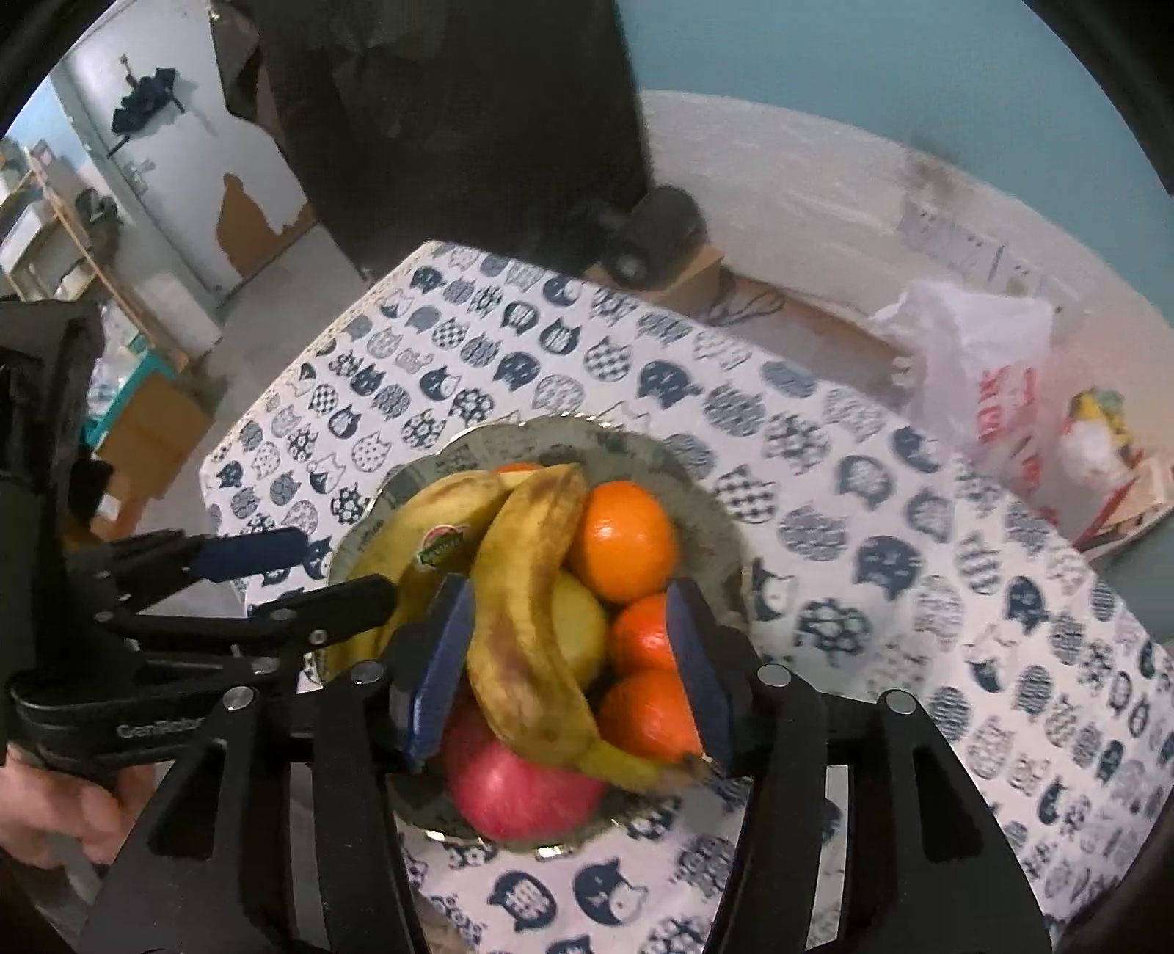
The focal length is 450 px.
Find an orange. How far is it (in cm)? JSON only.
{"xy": [625, 541], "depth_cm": 21.3}
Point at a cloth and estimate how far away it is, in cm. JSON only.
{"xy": [899, 568], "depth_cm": 19.5}
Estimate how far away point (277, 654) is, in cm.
10.0
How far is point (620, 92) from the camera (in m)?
0.594
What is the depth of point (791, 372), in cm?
27.7
